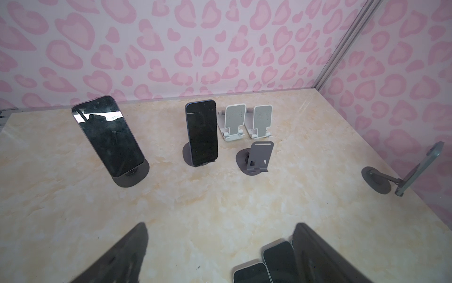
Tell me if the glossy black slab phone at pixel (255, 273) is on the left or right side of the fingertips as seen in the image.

right

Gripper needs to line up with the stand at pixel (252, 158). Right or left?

right

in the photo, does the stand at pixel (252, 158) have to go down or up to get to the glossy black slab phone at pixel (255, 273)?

down

